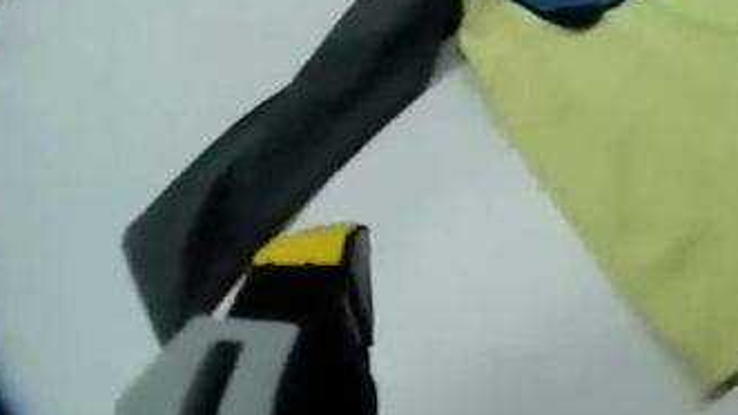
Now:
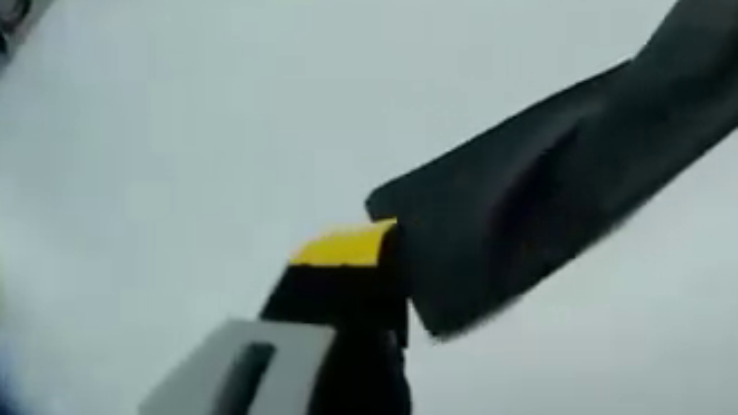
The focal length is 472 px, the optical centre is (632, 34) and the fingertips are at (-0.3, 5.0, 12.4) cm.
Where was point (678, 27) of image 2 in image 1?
[341, 36]
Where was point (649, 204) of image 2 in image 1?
[298, 219]
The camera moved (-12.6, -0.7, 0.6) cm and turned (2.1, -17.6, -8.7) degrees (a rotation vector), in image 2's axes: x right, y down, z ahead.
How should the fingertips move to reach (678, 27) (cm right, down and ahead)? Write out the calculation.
Same point in image 1: (341, 36)
Lens distortion: too large to triangulate
Estimated depth ≈ 29.5 cm
Right of the camera = (x − centre x) × depth ÷ focal length = (678 − 632) × 29.5 ÷ 472 = 2.9 cm
Down from the camera = (y − centre y) × depth ÷ focal length = (27 − 34) × 29.5 ÷ 472 = -0.4 cm
From the fingertips = (right, down, depth) − fingertips = (2.9, -0.4, 29.5) − (-0.3, 5.0, 12.4) = (3.2, -5.4, 17.1) cm
Between the fingers? no
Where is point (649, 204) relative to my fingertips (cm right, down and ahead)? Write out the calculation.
Same point in image 1: (298, 219)
Lens distortion: too large to triangulate
Estimated depth ≈ 21.1 cm
Right of the camera ≈ 0.8 cm
Down from the camera ≈ 8.0 cm
From the fingertips = (right, down, depth) − fingertips = (0.8, 8.0, 21.1) − (-0.3, 5.0, 12.4) = (1.1, 3.0, 8.7) cm
Between the fingers? no
